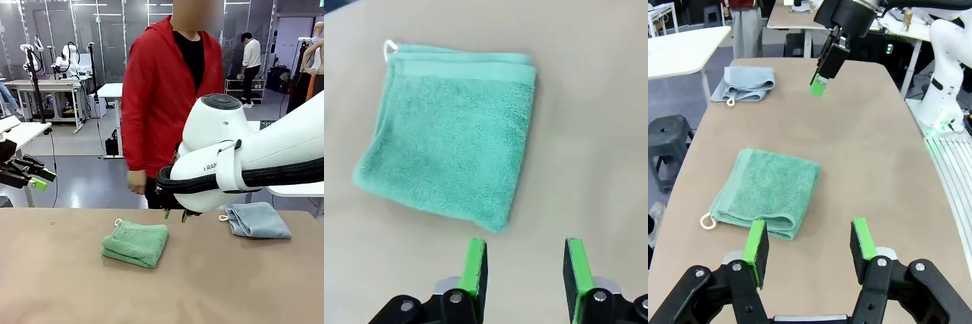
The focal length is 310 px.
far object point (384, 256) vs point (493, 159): point (384, 256)
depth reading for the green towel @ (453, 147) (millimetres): 343
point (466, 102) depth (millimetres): 331
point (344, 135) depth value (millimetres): 400
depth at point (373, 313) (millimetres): 398
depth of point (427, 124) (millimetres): 350
